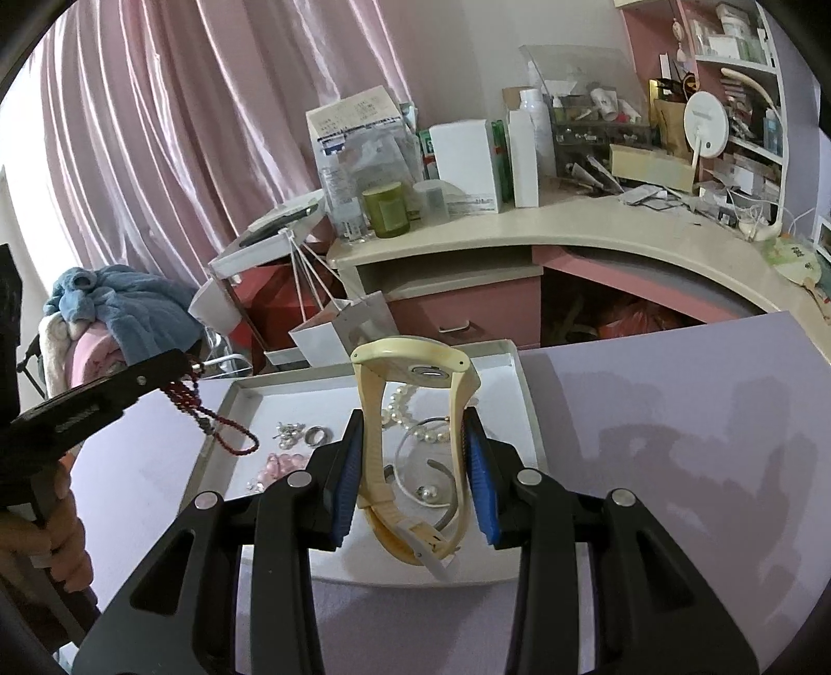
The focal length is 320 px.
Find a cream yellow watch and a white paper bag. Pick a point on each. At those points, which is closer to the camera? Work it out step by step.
Cream yellow watch: at (419, 362), depth: about 11.5 cm
White paper bag: at (327, 338), depth: about 56.7 cm
Comparison: 11.5 < 56.7
Closer to the camera: cream yellow watch
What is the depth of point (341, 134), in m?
0.573
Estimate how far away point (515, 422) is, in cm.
23.2
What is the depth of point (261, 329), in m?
0.669
